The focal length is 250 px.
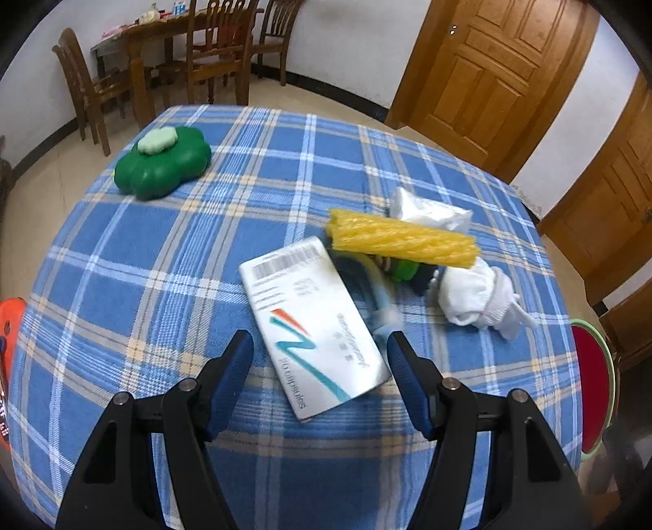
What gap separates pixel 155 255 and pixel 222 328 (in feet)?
0.242

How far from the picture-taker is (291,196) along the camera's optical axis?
0.195 meters

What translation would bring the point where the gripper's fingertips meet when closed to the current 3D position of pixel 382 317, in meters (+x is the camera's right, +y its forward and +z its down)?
(0.033, 0.004, -0.009)

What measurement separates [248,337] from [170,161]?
159 millimetres

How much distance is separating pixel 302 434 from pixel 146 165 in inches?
8.62

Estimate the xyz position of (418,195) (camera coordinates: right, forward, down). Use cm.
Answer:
(9.6, 23.2, -7.5)

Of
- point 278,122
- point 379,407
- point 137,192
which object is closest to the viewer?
point 379,407

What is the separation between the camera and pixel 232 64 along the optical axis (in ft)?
3.031

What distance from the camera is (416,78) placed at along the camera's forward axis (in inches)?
48.31

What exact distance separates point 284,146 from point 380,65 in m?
1.709

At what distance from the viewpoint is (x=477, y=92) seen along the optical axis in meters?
1.141

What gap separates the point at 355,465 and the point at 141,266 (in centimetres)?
18.0

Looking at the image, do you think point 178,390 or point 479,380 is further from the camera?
point 479,380

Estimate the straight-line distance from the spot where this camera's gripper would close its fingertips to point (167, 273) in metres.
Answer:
0.106

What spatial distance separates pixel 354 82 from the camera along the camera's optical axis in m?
1.473

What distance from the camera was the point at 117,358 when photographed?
0.105 metres

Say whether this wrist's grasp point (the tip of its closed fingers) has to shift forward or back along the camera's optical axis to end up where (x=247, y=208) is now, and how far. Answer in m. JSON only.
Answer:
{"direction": "forward", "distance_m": 0.049}

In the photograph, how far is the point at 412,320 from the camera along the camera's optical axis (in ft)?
0.511

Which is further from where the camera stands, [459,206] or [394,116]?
[394,116]

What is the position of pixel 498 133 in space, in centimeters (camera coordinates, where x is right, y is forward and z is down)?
(122.0, 122.9, -94.8)

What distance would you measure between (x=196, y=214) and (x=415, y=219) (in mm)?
165

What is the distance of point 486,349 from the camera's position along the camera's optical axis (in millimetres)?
153

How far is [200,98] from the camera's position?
4.492 ft

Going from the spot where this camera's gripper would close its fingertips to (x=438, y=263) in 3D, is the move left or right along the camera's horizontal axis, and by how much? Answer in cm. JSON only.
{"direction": "right", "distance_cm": 5.6}

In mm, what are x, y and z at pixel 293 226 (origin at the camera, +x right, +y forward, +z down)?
(-22, 178, -31)

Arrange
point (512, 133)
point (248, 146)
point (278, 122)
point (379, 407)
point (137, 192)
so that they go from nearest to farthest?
point (379, 407) → point (137, 192) → point (248, 146) → point (278, 122) → point (512, 133)
